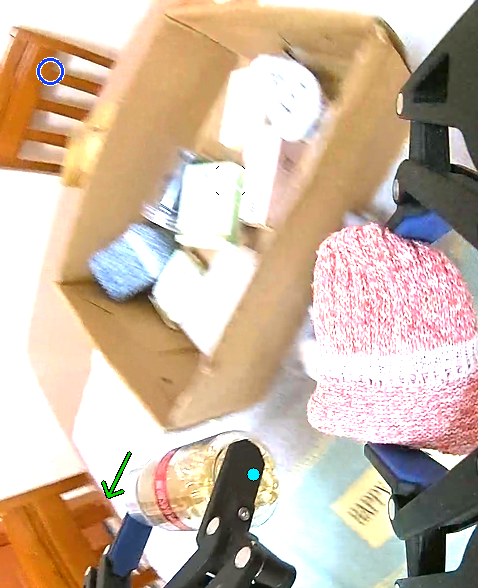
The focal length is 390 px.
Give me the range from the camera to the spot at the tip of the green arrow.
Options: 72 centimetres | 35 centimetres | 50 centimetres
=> 50 centimetres
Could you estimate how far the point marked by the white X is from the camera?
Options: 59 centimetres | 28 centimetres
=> 28 centimetres
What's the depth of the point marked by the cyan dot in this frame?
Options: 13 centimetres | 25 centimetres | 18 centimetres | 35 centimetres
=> 13 centimetres
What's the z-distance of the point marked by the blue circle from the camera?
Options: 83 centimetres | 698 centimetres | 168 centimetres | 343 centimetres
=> 83 centimetres
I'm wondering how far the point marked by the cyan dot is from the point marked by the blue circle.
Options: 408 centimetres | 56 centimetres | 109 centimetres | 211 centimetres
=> 109 centimetres
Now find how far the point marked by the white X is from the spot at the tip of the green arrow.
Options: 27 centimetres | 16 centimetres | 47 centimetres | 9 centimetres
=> 47 centimetres
